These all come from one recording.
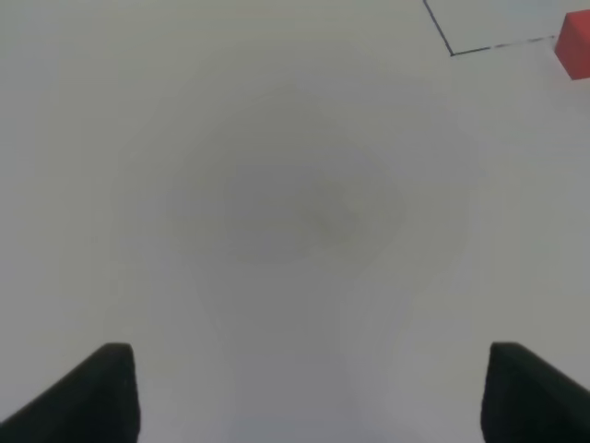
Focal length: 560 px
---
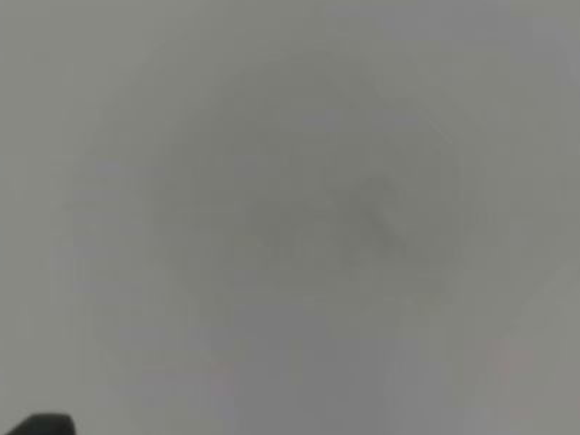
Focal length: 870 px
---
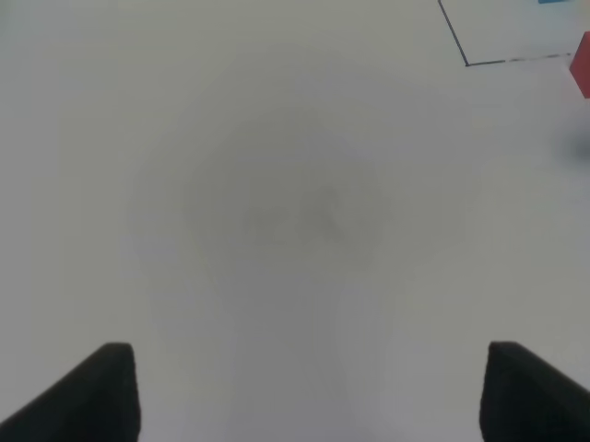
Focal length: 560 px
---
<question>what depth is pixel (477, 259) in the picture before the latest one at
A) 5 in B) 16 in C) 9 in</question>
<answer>B)</answer>
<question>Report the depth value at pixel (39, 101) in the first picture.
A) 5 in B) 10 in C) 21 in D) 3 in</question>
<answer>C)</answer>
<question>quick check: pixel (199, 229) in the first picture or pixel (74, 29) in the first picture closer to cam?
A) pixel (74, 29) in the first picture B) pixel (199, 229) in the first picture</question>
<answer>B)</answer>
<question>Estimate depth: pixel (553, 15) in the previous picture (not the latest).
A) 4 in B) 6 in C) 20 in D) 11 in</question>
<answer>C)</answer>
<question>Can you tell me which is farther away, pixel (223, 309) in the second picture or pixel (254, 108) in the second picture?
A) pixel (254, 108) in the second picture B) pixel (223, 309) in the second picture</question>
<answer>A)</answer>
